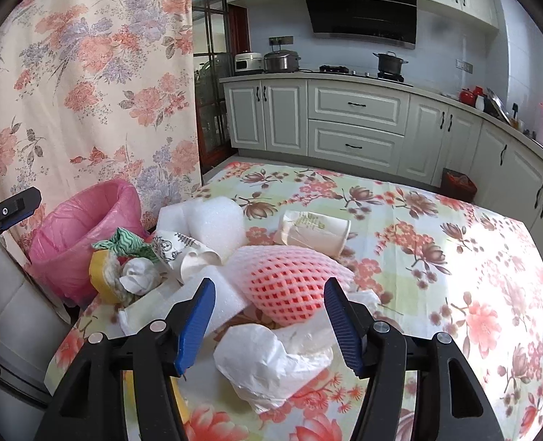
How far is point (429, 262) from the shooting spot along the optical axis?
258 mm

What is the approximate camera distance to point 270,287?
0.638 feet

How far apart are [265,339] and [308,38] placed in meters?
2.305

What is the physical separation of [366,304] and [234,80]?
6.481 ft

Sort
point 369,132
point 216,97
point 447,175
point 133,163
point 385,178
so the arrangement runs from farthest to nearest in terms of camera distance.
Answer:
point 216,97
point 385,178
point 369,132
point 447,175
point 133,163

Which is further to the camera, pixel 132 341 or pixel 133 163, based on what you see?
pixel 133 163

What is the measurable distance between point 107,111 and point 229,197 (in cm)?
38.5

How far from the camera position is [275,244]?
0.311 m

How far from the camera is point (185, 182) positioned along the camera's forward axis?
706 millimetres

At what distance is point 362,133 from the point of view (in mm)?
1455

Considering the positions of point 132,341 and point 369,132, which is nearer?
point 132,341

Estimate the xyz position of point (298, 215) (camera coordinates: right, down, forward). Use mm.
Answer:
(34, -6, 282)

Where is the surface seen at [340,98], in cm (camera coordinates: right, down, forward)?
(49.3, -87.2, 137.6)

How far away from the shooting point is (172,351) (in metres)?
0.063

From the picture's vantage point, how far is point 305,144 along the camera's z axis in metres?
1.732

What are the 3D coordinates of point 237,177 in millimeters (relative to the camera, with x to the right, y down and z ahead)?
(-72, -93, 476)

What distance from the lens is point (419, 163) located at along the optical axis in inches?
53.08

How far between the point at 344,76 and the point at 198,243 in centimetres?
154.7

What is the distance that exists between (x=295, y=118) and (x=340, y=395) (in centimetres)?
177.2

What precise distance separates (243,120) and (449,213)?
1.838 m

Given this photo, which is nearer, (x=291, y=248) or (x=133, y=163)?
(x=291, y=248)

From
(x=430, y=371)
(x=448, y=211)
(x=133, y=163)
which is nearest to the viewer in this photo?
(x=430, y=371)

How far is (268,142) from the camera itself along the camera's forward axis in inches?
74.09
